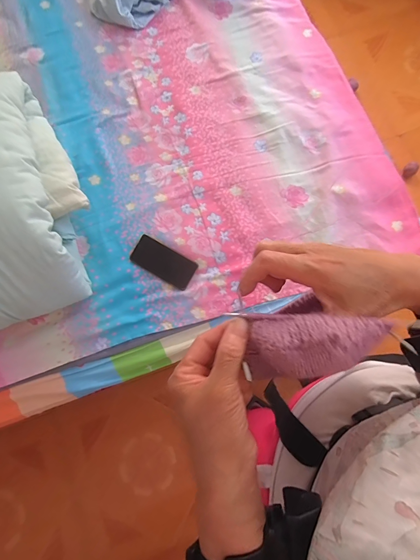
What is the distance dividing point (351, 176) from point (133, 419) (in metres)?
1.161

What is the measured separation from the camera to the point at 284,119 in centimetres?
83.1

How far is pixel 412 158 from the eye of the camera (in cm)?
135.5

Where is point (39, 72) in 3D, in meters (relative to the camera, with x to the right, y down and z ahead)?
(-0.506, -0.615, 0.910)

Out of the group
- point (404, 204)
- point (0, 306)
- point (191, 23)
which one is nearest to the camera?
point (0, 306)

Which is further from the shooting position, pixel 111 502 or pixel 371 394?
pixel 111 502

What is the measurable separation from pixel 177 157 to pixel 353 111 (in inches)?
19.63

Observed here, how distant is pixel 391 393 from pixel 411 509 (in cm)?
17.4

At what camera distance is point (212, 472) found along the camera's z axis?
0.217m

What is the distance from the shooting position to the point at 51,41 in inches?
37.19

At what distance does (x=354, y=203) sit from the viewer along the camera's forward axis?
76.9 centimetres

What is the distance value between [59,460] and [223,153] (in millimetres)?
1232

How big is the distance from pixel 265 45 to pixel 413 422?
1.030m

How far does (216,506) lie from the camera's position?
0.702ft

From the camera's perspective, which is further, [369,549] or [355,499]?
[355,499]

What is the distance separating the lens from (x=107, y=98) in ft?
2.913

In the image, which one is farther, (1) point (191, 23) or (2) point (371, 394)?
(1) point (191, 23)

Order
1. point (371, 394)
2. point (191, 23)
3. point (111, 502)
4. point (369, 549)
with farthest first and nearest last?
1. point (111, 502)
2. point (191, 23)
3. point (371, 394)
4. point (369, 549)

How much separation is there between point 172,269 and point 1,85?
0.543 meters

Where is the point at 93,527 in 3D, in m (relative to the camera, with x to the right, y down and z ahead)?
(-0.423, 0.898, 1.115)

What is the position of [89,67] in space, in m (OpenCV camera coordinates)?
(-0.357, -0.631, 0.915)

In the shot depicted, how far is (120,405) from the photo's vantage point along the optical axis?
1239mm

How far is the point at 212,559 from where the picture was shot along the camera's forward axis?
214 mm
